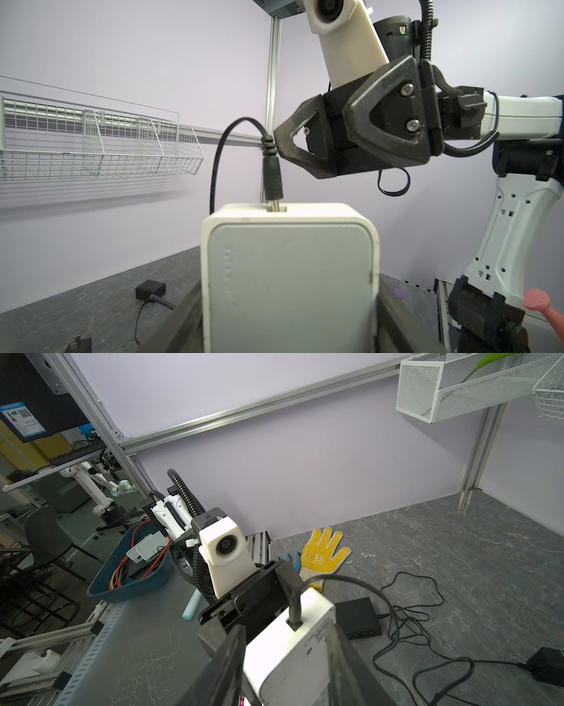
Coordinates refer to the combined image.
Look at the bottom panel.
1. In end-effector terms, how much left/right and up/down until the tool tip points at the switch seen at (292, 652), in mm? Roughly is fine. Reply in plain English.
Lining up the fingers on the switch seen at (292, 652) means moving them 6 mm to the right and 35 mm down.
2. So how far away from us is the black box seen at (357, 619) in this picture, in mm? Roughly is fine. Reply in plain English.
Seen from the camera, the black box seen at (357, 619) lies at a depth of 401 mm.
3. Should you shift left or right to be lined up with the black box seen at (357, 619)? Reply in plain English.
Relative to the gripper, the black box seen at (357, 619) is on the right.
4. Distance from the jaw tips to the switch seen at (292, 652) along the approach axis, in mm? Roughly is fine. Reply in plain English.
Moving straight along its axis, the tool tip reaches the level of the switch seen at (292, 652) after 14 mm.
